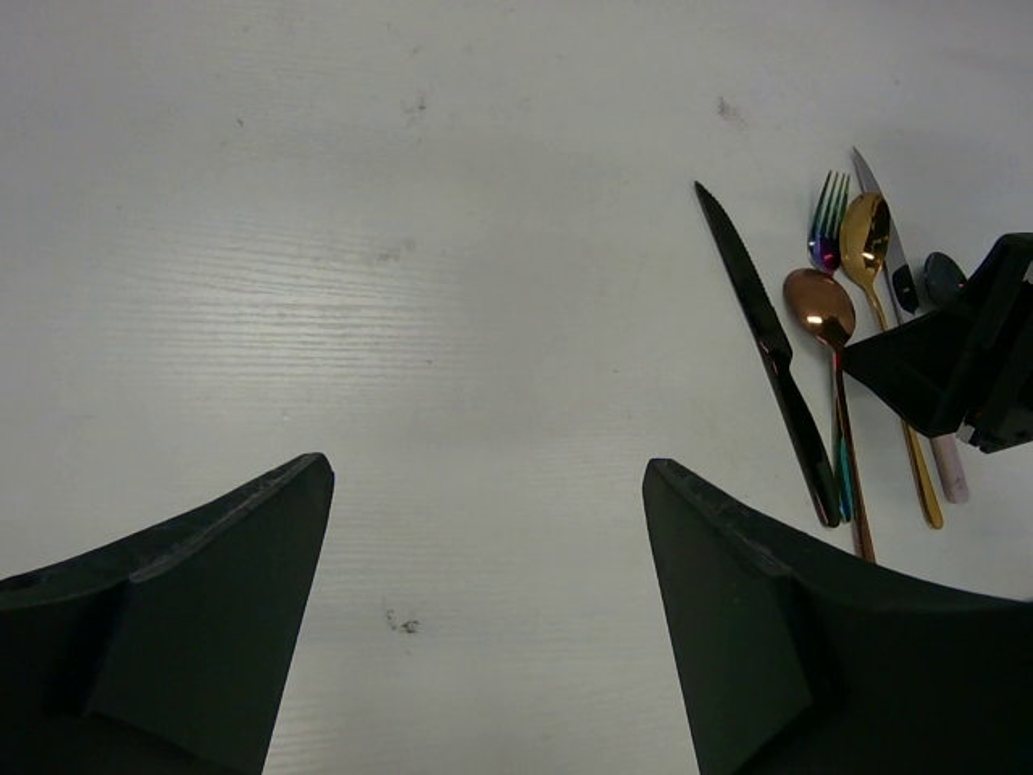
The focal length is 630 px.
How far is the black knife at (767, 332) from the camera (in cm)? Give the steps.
Actual size: about 19.9 cm
Endpoints: (718, 202), (838, 522)
Size in the image = sqrt((838 - 718)^2 + (522 - 202)^2) = 342 px
Distance from the camera = focal length * actual size / size in the image = 630 * 19.9 / 342 = 36.7 cm
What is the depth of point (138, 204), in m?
0.304
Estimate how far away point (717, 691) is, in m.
0.100
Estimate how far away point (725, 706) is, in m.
0.096
